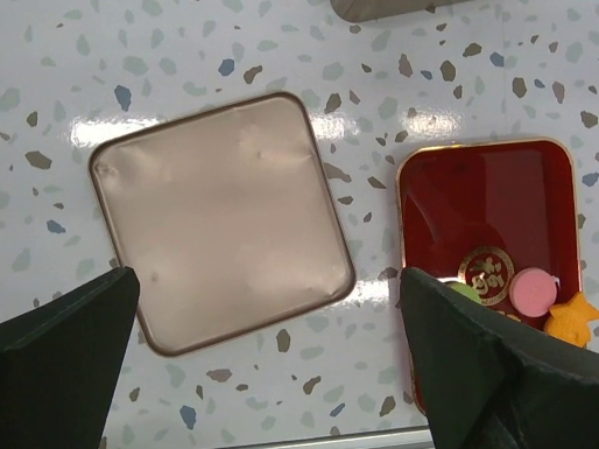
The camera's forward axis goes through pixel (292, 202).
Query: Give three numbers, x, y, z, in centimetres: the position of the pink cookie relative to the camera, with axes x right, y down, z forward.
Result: (22.1, 8.1, 41.2)
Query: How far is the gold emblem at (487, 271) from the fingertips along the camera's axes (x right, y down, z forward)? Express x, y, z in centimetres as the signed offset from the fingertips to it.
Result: (18.7, 3.9, 26.5)
